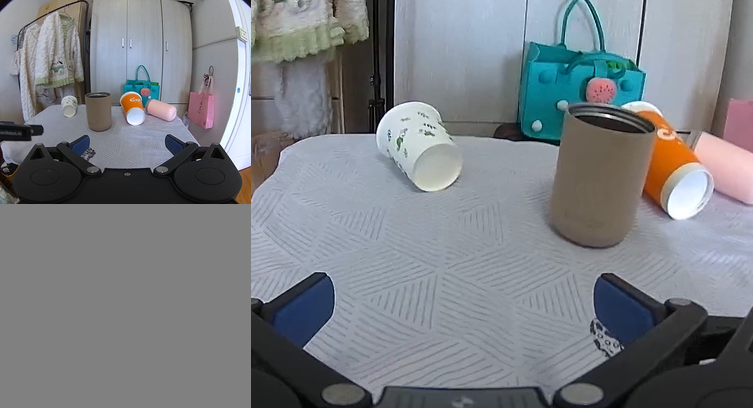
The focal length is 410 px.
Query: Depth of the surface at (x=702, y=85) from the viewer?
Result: I'd say 1.187 m.
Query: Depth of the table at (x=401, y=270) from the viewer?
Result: I'd say 0.283 m.
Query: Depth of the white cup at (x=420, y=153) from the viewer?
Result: I'd say 0.360 m.
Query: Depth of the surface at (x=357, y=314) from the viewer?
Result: I'd say 0.239 m.
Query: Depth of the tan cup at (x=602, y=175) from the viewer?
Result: I'd say 0.300 m.
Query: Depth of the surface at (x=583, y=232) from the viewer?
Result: I'd say 0.327 m.
